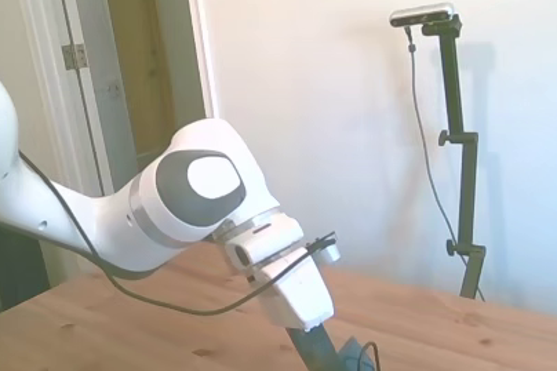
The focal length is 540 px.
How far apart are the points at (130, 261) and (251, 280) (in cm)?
13.6
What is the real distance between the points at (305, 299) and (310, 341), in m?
0.067
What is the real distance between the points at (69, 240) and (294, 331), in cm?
27.7
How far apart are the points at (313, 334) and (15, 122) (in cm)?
35.4
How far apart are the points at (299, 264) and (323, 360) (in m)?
0.113
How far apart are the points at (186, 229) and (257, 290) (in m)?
0.196
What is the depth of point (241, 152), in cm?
61.7
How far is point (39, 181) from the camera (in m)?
0.548
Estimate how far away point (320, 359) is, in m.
0.562
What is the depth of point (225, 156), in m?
0.574
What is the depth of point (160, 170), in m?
0.528
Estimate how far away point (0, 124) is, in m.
0.427
